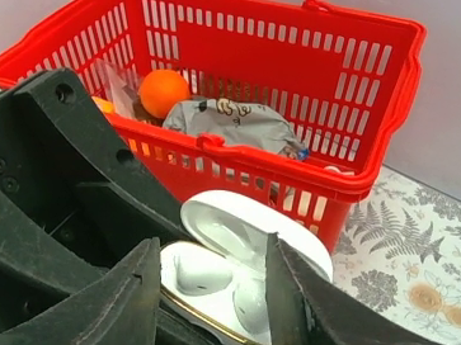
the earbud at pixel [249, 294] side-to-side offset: 1.1cm right
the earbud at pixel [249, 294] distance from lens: 15.3cm
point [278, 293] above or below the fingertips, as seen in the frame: below
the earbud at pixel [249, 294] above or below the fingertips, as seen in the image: below
